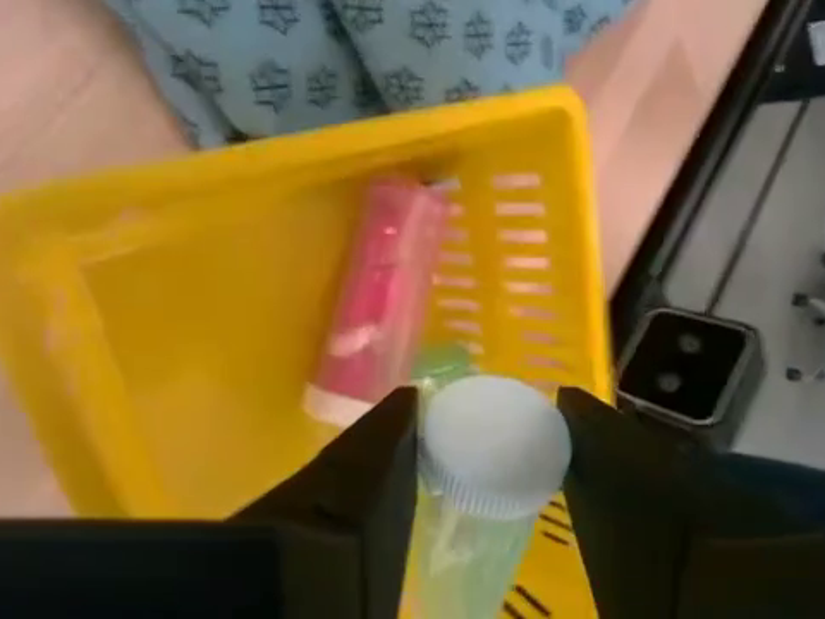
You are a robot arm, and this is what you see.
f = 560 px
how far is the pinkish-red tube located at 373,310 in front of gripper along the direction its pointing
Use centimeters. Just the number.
6
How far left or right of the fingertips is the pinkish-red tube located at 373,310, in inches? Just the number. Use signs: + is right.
-1
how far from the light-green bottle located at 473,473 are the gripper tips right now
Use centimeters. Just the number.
2
